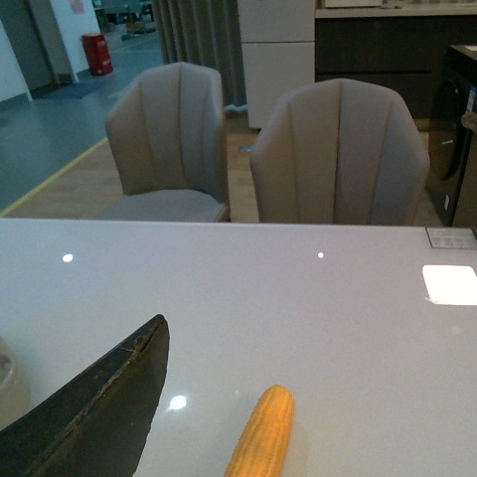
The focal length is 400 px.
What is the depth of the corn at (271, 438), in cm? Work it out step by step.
Real size ≈ 4.6 cm
Edges: (245, 427), (288, 445)
Size in pixels = sqrt((288 - 245)^2 + (445 - 427)^2) = 47 px
Depth = focal length * real size / size in pixels = 400 * 4.6 / 47 = 39.1 cm
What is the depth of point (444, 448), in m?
0.42
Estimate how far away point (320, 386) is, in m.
0.49
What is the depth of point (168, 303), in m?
0.63
